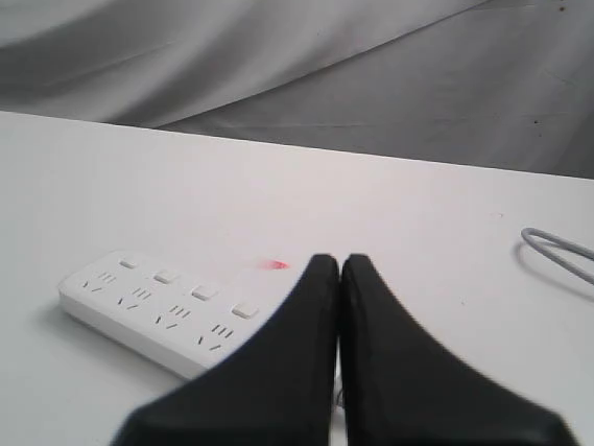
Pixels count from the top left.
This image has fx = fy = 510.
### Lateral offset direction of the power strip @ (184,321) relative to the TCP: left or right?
left

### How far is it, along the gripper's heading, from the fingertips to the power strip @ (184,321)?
210 mm

